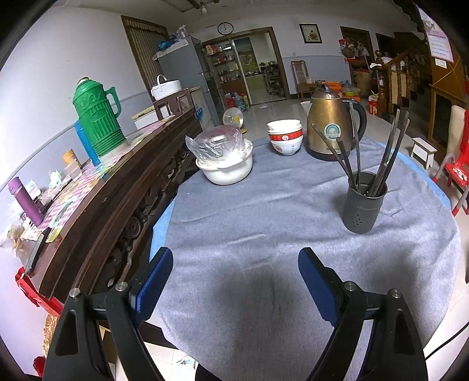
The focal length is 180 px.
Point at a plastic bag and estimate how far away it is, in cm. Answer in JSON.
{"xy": [220, 147], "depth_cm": 47.0}
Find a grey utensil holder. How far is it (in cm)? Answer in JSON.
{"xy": [362, 209], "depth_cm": 26.2}
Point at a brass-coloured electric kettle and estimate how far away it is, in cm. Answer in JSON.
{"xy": [329, 111], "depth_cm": 42.2}
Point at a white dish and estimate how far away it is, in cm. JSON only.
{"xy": [287, 147], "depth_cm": 55.3}
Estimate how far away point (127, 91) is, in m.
1.558
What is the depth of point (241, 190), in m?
0.513
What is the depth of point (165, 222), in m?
0.492
